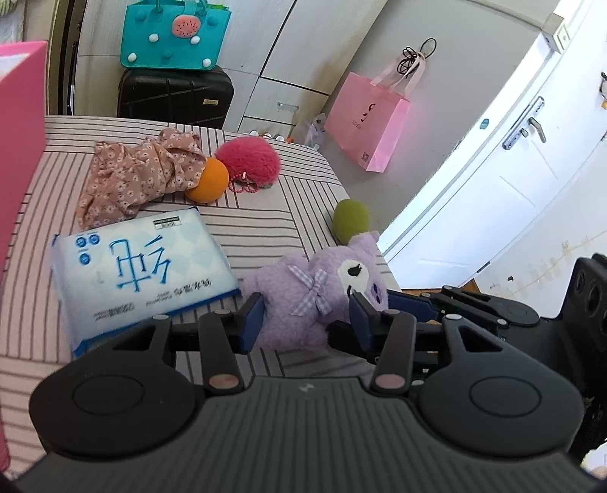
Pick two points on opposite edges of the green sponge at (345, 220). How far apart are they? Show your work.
Physical size ≈ 4.3 cm
Edge pixels: (331, 229), (367, 209)
Size in pixels = √((367 − 331)² + (229 − 209)²) = 41 px
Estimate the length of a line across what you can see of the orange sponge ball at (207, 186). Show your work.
Physical size ≈ 4.0 cm
Edge pixels: (197, 202), (223, 163)
Size in pixels = √((223 − 197)² + (202 − 163)²) = 47 px
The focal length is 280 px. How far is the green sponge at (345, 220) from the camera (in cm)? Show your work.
Distance = focal length × physical size ÷ size in pixels = 280 × 4.3 ÷ 41 = 29.4 cm
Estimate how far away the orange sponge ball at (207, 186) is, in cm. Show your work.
Distance = focal length × physical size ÷ size in pixels = 280 × 4.0 ÷ 47 = 23.8 cm
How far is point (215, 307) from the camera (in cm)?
18.6
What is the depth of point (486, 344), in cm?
7.3
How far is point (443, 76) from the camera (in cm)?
68.9
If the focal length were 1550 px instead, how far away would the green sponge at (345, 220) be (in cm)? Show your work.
Distance = focal length × physical size ÷ size in pixels = 1550 × 4.3 ÷ 41 = 162.6 cm
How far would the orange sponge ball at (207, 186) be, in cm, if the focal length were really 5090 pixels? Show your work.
Distance = focal length × physical size ÷ size in pixels = 5090 × 4.0 ÷ 47 = 433.2 cm
